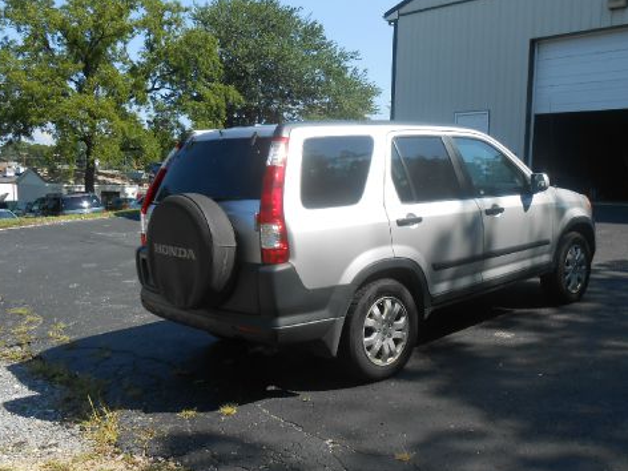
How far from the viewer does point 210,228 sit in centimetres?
392

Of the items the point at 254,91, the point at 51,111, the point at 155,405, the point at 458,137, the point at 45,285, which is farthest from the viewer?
the point at 254,91

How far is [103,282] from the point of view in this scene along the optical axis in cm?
873

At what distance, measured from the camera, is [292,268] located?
3.87m

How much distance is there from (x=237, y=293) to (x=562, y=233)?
11.8 ft

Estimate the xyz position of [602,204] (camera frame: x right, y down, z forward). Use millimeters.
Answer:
(8153, -888, 17144)

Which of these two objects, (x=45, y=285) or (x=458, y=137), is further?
(x=45, y=285)

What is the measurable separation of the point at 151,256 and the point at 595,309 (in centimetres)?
433

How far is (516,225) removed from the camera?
17.9 ft

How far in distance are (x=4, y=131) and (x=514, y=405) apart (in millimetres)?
37563

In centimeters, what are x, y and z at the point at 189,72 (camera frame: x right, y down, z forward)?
(-718, -944, 3655)

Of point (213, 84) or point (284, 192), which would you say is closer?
point (284, 192)

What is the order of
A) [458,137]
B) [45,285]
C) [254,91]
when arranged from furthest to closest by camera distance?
[254,91]
[45,285]
[458,137]

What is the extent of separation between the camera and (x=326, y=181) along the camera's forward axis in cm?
417

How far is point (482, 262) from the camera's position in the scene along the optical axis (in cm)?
515

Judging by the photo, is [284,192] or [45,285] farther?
[45,285]

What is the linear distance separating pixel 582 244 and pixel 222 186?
400 centimetres

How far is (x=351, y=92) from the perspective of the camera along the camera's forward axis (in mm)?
44134

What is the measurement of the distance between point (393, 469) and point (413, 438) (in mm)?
368

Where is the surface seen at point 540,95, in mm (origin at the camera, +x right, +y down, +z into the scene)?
(6190, -3829, 16681)

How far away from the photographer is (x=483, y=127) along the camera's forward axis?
17.6 meters

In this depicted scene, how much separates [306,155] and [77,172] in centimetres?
8315

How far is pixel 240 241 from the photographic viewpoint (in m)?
3.98
